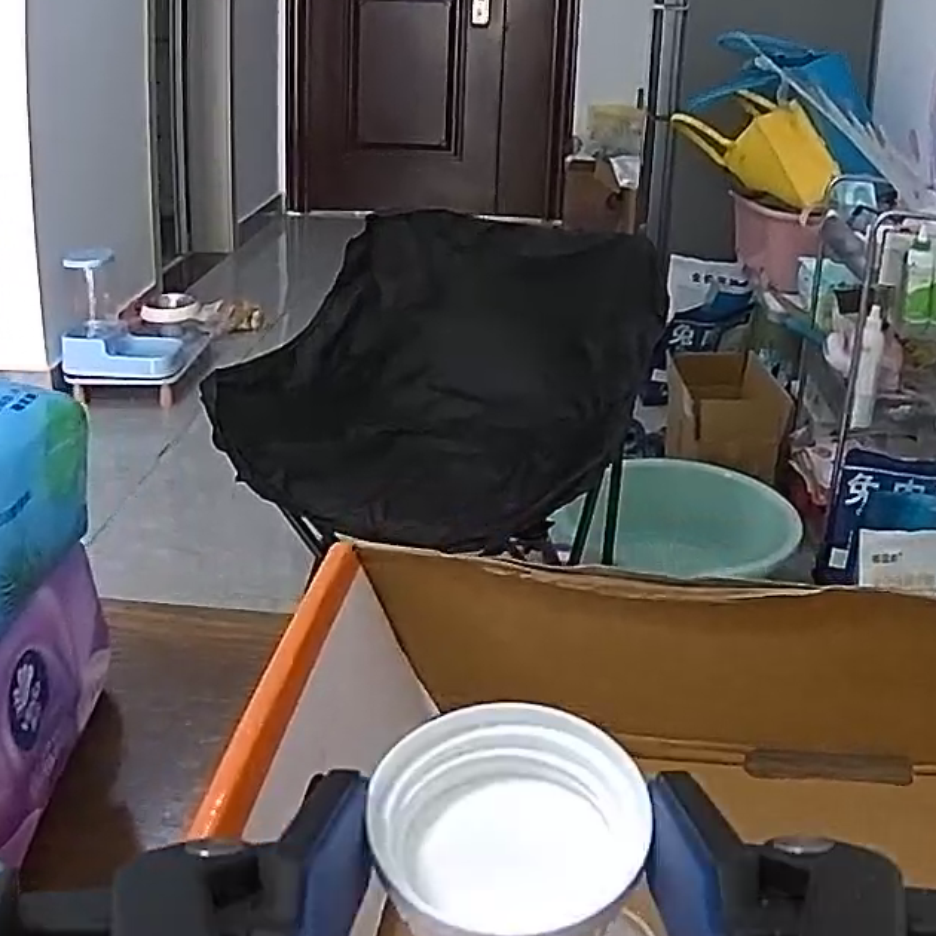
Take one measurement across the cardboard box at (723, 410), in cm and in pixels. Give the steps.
Real span ≈ 22.9 cm
Edge pixels: (671, 397), (788, 426)
Span in pixels = √((788 − 671)² + (426 − 397)²) = 121 px
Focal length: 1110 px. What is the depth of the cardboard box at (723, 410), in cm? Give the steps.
Depth = focal length × real span ÷ span in pixels = 1110 × 22.9 ÷ 121 = 210.1 cm
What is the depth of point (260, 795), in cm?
24.2
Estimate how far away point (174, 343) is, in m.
2.59
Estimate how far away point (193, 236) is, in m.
3.60
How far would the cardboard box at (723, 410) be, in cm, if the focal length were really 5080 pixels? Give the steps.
Depth = focal length × real span ÷ span in pixels = 5080 × 22.9 ÷ 121 = 961.4 cm
